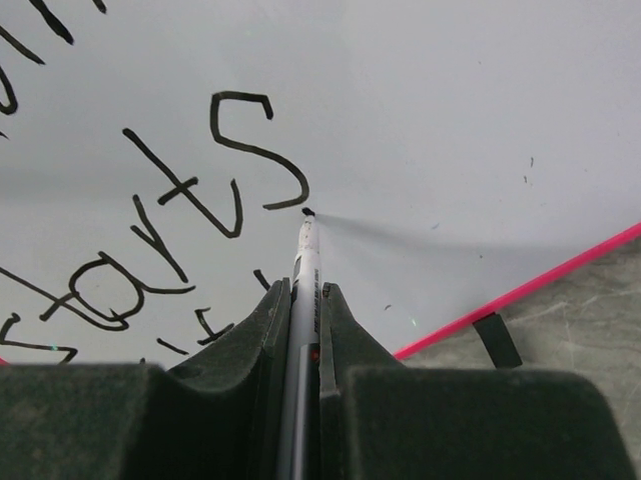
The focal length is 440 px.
What's the depth to the marker at column 304, row 250, in metres? A rough figure will do.
Answer:
About 0.16 meters.
how far between the surface at column 176, row 257 and the marker at column 304, row 250
Measure in metres. A rough figure will do.
Answer:
About 0.07 meters.
Range to the surface at column 176, row 257, in metres? A rough figure will do.
Answer:
About 0.20 meters.
So how far away from us is the surface at column 234, row 171 in this picture, in metres? A rough figure will do.
Answer:
About 0.18 meters.
